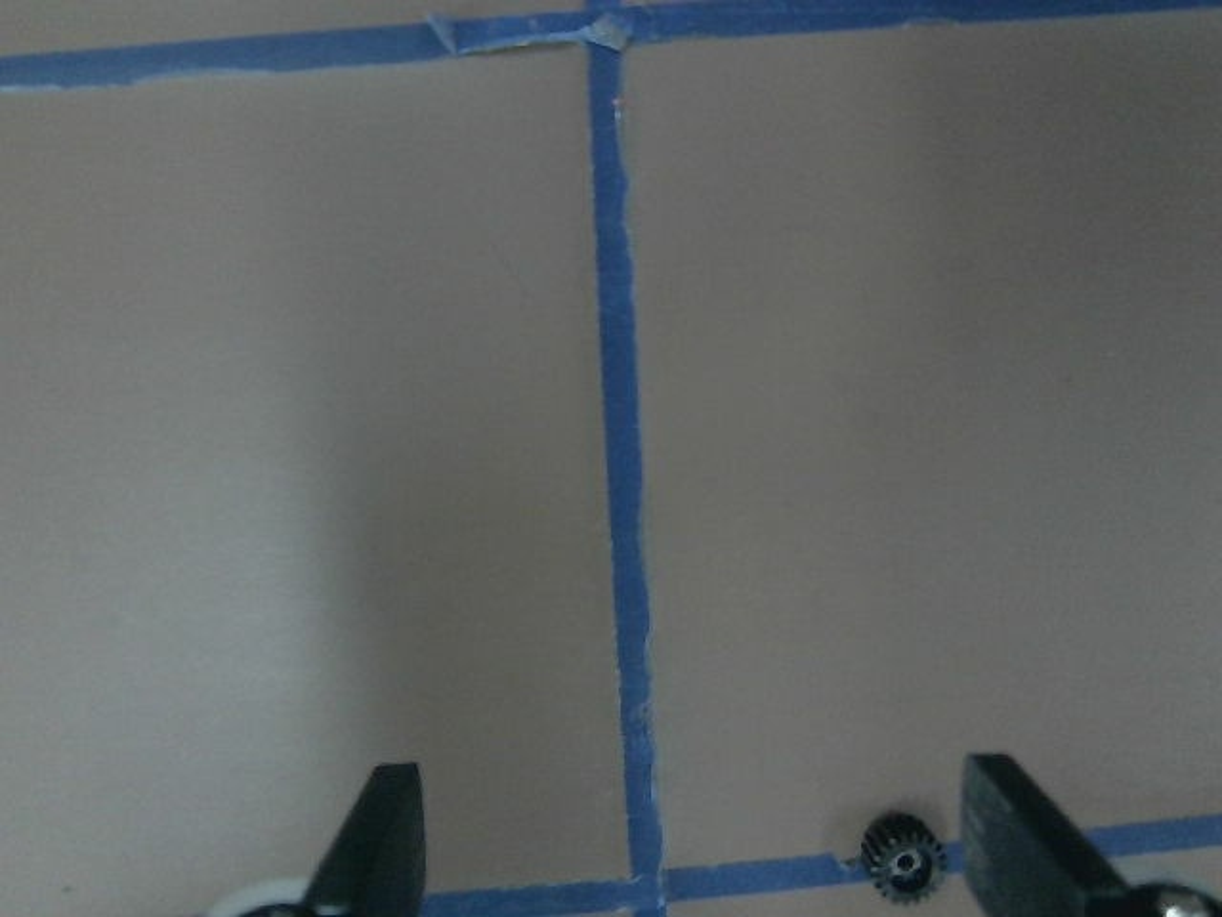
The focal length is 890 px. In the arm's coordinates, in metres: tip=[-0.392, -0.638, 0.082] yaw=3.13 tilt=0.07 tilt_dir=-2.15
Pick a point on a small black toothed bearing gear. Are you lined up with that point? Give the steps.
Small black toothed bearing gear: pixel (902, 851)
Spot straight below the gripper: (650, 649)
Gap right in the picture: about 0.070 m
Gap up in the picture: about -0.058 m
Picture right, in the arm's axes = (cos(yaw), sin(yaw)) = (cos(3.13), sin(3.13)) = (-1.000, 0.012)
Picture up, in the arm's axes = (-sin(yaw), cos(yaw)) = (-0.012, -1.000)
Move = gap right * picture right + gap up * picture up = 0.070 * (-1.000, 0.012) + (-0.058) * (-0.012, -1.000) = (-0.069, 0.059) m
New position = tip + move = (-0.392, -0.638) + (-0.069, 0.059) = (-0.461, -0.579) m
Distance to move = sqrt((-0.069)^2 + 0.059^2) = 0.091 m
Lined up (within 0.02 m)? 0.091 >= 0.02, so no
